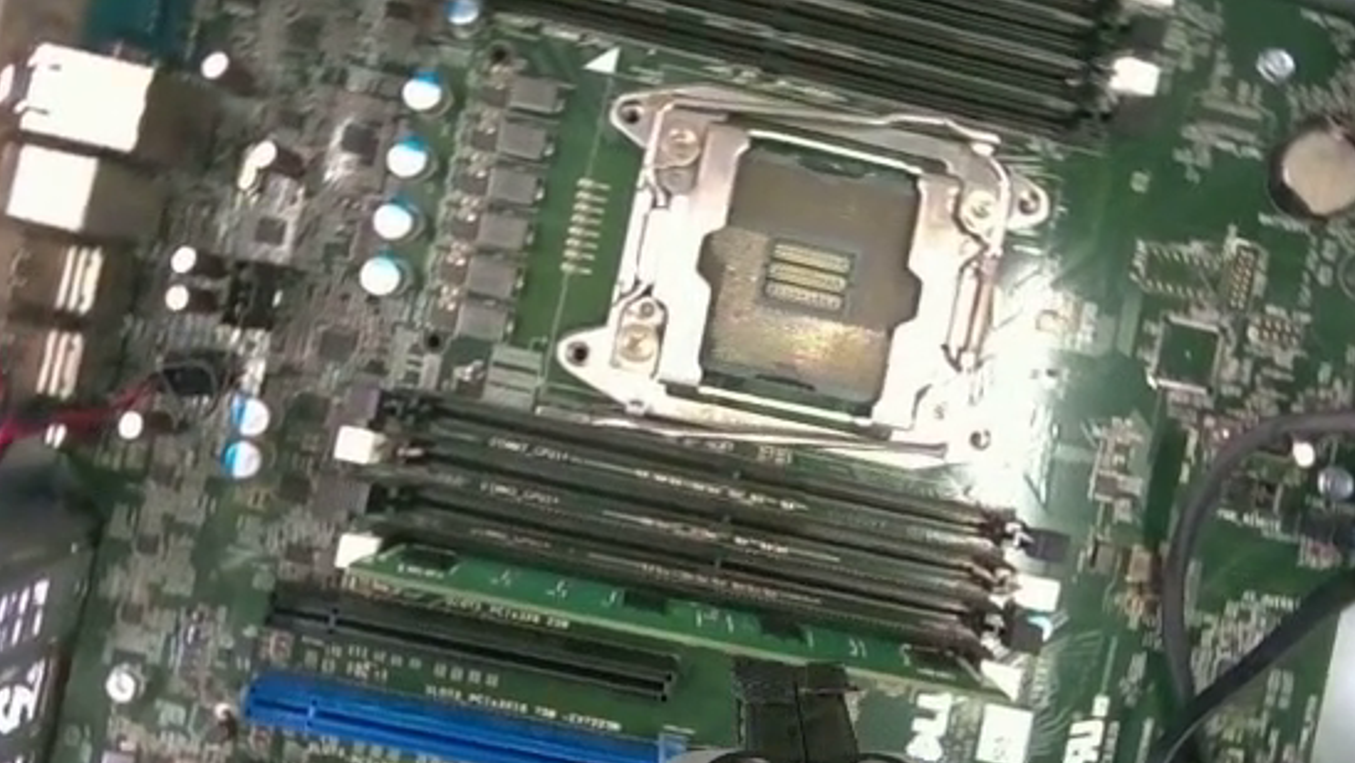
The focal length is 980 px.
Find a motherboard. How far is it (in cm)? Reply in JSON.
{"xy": [687, 268], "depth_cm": 21.6}
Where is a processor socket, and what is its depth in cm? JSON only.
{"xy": [808, 263], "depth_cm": 22.3}
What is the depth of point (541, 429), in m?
0.216
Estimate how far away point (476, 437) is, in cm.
21.9
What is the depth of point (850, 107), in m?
0.226
